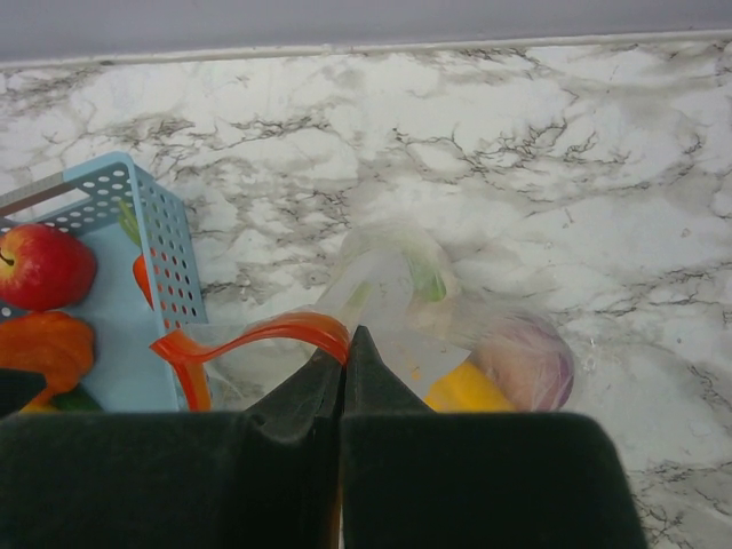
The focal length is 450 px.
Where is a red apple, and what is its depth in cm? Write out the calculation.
Position in the image: (47, 268)
Endpoints: (48, 227), (48, 309)
Apparent size = 309 - 227 = 82 px
Actual size ≈ 7.3 cm
Distance = focal length × actual size / apparent size = 450 × 7.3 / 82 = 40.1 cm
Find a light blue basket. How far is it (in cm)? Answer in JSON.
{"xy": [130, 380], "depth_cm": 41.7}
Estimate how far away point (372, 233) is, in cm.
39.3
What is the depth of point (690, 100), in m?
0.365
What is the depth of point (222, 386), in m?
0.379
